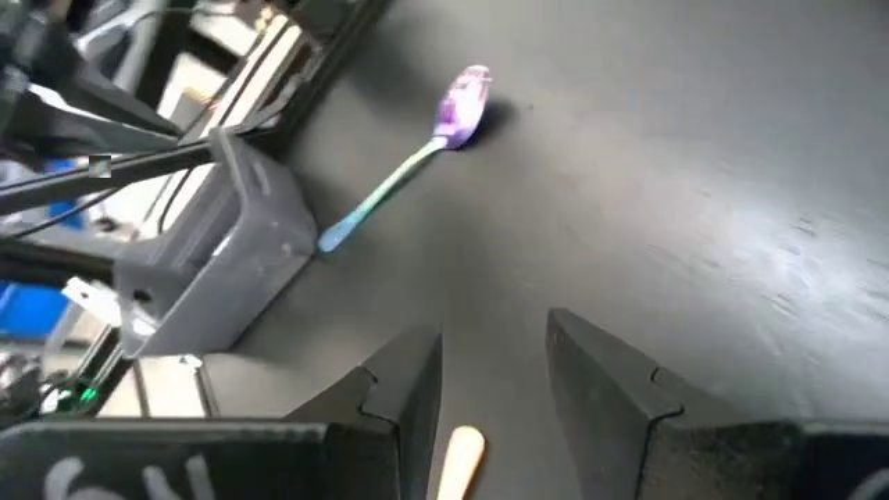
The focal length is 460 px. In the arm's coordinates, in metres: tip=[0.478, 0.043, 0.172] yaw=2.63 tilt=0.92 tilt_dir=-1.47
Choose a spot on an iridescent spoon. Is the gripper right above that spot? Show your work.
Iridescent spoon: at (461, 106)
Spot straight below the gripper: (663, 377)
Error right in the picture ~ -0.106 m
Error up in the picture ~ 0.201 m
Picture right, in the arm's axes = (cos(yaw), sin(yaw)) = (cos(2.63), sin(2.63)) = (-0.872, 0.490)
Picture up, in the arm's axes = (-sin(yaw), cos(yaw)) = (-0.490, -0.872)
Move = error right * picture right + error up * picture up = -0.106 * (-0.872, 0.490) + 0.201 * (-0.490, -0.872) = (-0.006, -0.227) m
Goal = tip + move = (0.478, 0.043) + (-0.006, -0.227) = (0.472, -0.184) m
Length of the move = sqrt((-0.006)**2 + (-0.227)**2) = 0.227 m
Lined up (within 0.02 m)? 0.227 >= 0.02, so no
